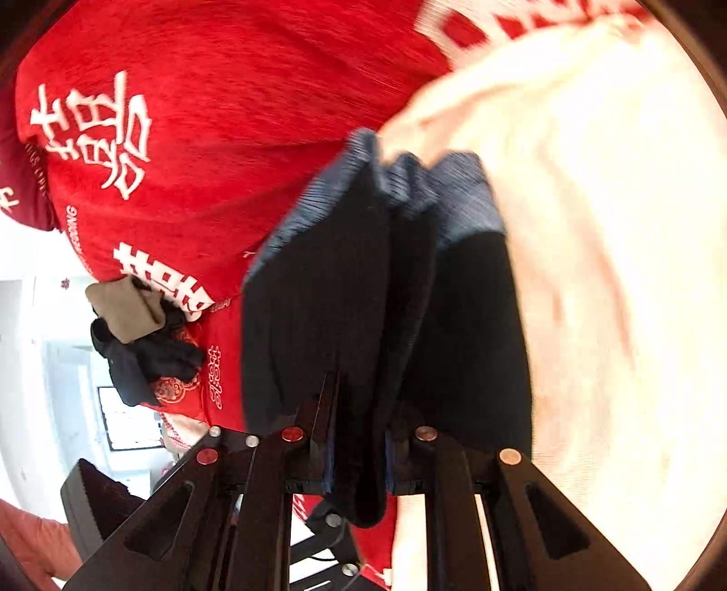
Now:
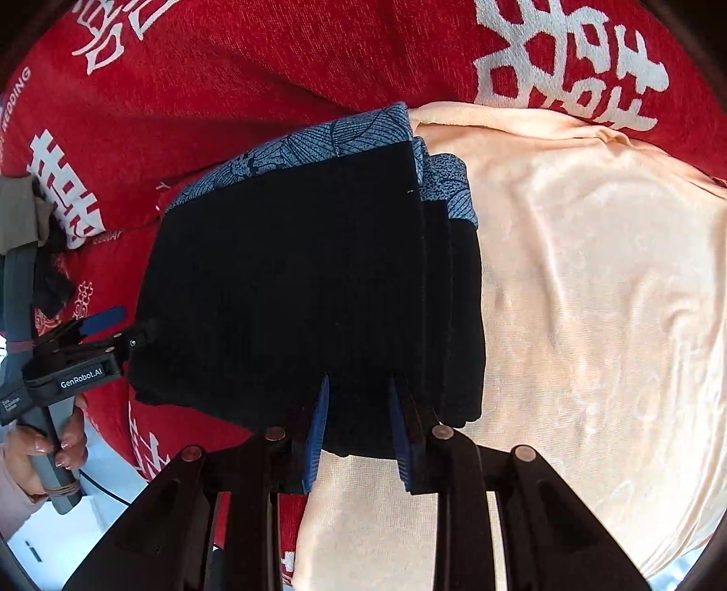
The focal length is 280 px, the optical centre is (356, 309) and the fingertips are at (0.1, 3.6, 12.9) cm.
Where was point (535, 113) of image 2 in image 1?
[522, 44]
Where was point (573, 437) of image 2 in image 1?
[658, 472]
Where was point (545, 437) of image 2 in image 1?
[622, 473]
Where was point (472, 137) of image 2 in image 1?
[476, 112]
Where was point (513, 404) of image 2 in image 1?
[583, 437]
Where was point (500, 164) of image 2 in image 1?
[519, 128]
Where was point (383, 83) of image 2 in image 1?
[359, 101]
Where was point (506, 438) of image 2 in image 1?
[575, 476]
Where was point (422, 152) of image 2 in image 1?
[409, 167]
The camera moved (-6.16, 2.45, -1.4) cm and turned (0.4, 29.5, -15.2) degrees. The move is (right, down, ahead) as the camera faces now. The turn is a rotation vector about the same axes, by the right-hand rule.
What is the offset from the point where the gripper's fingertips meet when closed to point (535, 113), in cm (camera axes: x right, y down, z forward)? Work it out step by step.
In image 1: (522, 44)
Lens distortion: too large to triangulate
Estimated depth ~ 14.7 cm
Right of the camera ~ 14.2 cm
Down from the camera ~ -15.6 cm
From the fingertips = (right, down, depth) - fingertips = (14.2, -15.6, 14.7) - (0.1, 3.6, 12.9) = (14.1, -19.2, 1.8) cm
Is that point where the fingertips would close? no
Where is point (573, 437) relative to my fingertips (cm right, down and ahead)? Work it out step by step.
In image 1: (658, 472)
Lens distortion: too large to triangulate
Estimated depth ~ 11.9 cm
Right of the camera ~ 13.3 cm
Down from the camera ~ 7.8 cm
From the fingertips = (right, down, depth) - fingertips = (13.3, 7.8, 11.9) - (0.1, 3.6, 12.9) = (13.2, 4.2, -1.0) cm
Is that point where the fingertips would close? no
